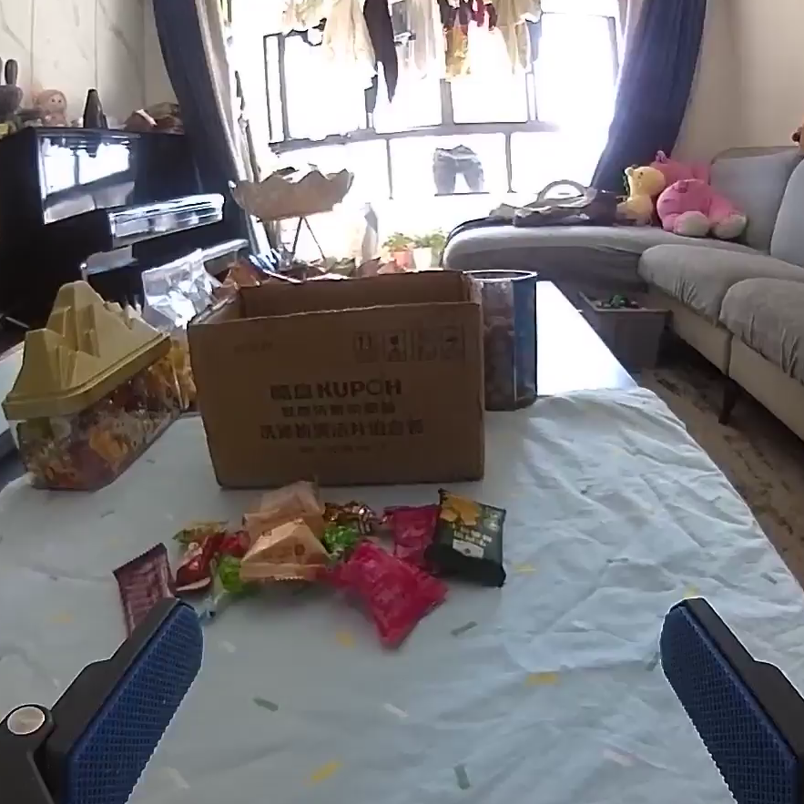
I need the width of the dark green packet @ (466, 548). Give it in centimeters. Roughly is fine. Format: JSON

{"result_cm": 5}

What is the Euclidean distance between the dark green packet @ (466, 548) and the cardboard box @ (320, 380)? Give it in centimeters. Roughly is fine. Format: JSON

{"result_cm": 17}

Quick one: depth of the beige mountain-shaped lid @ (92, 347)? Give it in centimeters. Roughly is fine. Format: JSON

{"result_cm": 49}

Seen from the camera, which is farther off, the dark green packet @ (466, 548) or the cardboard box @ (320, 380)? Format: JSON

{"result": "cardboard box"}

